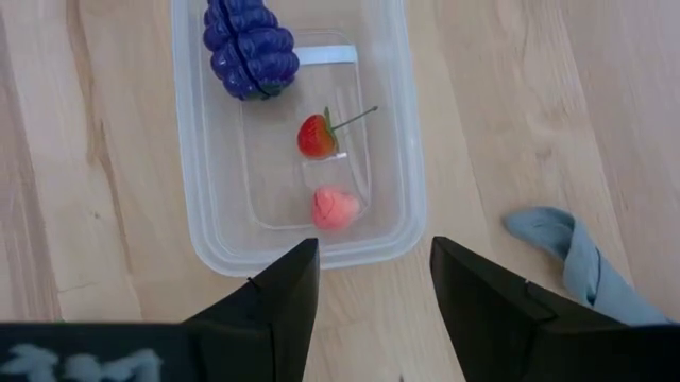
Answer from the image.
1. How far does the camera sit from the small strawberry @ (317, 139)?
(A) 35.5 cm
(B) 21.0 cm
B
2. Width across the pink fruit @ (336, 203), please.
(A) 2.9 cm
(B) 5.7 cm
A
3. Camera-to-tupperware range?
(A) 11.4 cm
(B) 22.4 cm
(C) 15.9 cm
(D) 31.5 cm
B
